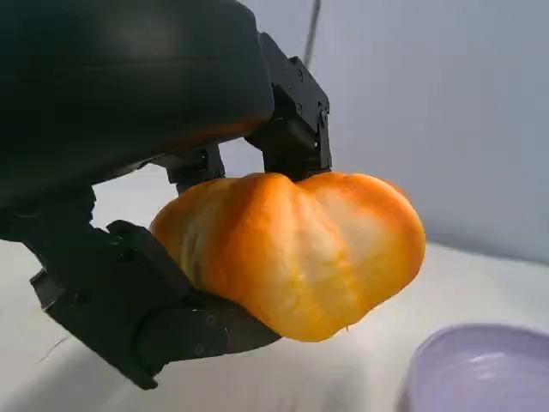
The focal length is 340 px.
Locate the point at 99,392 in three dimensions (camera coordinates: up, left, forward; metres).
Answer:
(-0.088, 0.084, 0.157)

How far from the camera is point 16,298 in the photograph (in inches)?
7.96

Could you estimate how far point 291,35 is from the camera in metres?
0.375

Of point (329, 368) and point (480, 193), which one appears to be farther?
point (480, 193)

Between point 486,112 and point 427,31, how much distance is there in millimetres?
100

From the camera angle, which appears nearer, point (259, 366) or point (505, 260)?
point (259, 366)

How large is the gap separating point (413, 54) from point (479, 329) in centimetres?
27.1

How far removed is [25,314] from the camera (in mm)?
192

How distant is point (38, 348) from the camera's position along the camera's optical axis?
6.81 inches

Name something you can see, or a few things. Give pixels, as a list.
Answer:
- plate (480, 370)
- bread (295, 248)

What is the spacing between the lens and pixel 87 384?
0.160 metres

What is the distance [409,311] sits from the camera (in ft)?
0.883

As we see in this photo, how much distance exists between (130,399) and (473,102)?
0.378 metres

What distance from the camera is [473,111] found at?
341 millimetres

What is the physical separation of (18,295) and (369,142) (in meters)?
0.347

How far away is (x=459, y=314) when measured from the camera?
276mm

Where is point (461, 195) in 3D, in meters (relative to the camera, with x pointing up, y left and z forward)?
(0.014, -0.203, 0.375)
